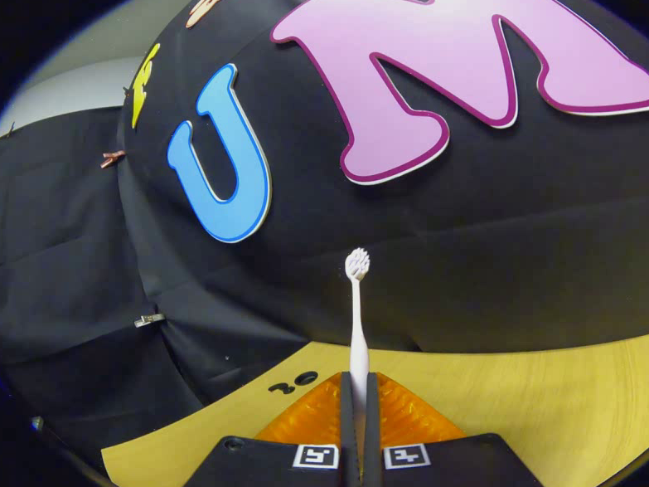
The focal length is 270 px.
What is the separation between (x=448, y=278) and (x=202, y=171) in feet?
1.48

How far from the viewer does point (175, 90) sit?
16.37 inches

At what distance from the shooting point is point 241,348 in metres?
0.66

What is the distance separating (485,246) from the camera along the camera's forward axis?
0.23m

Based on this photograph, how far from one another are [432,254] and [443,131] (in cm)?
14.4

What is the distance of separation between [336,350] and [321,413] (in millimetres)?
450

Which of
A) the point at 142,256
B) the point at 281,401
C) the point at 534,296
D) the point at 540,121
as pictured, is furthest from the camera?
the point at 142,256

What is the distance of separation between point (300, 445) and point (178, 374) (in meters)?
1.03

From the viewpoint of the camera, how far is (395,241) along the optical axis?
11.32 inches

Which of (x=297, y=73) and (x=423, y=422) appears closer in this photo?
(x=423, y=422)

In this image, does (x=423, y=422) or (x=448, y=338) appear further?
(x=448, y=338)

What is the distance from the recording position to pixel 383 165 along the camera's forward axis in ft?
0.82

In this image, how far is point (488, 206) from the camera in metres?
0.21

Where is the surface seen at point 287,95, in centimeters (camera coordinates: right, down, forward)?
(-5.0, -20.5, 28.0)

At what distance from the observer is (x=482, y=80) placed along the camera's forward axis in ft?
0.50

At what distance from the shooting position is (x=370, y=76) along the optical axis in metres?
0.21

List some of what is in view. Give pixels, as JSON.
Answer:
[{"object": "toothbrush", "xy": [357, 323]}]

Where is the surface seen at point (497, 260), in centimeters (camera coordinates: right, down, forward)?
(17.0, 1.7, 22.4)
